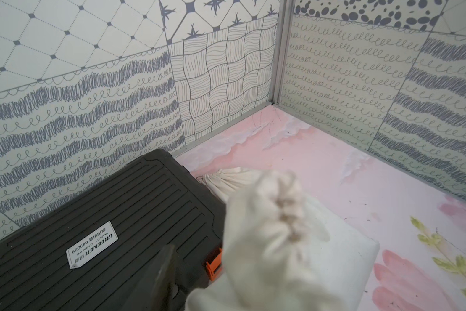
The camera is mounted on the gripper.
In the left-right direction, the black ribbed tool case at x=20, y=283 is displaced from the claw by twenty-seven centimetres to the left.
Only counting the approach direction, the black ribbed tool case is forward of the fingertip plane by ten centimetres.
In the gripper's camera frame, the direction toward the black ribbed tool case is down.
